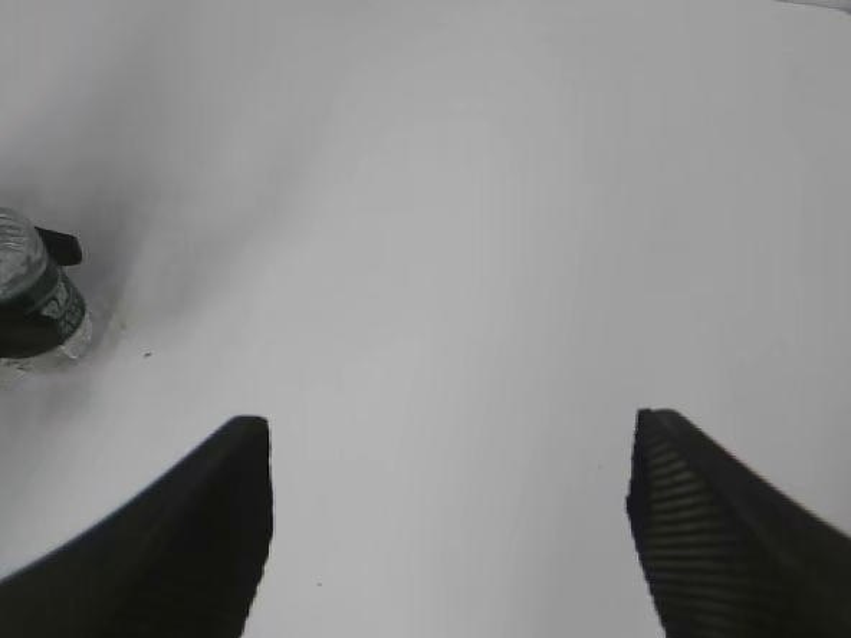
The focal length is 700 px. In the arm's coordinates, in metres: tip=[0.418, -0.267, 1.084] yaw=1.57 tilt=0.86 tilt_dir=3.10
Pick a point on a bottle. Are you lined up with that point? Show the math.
Bottle: pixel (36, 288)
Where the gripper would land, going straight down: (418, 593)
Gap right in the picture ≈ -0.200 m
Gap up in the picture ≈ 0.145 m
Picture right, in the arm's axes = (cos(yaw), sin(yaw)) = (cos(1.57), sin(1.57)) = (0.001, 1.000)
Picture up, in the arm's axes = (-sin(yaw), cos(yaw)) = (-1.000, 0.001)
Move = gap right · picture right + gap up · picture up = -0.200 · (0.001, 1.000) + 0.145 · (-1.000, 0.001) = (-0.145, -0.200) m
Goal = tip + move = (0.418, -0.267) + (-0.145, -0.200) = (0.273, -0.467) m
Length of the move = √((-0.145)² + (-0.200)²) = 0.247 m
Lined up (within 0.02 m)? 0.247 ≥ 0.02, so no
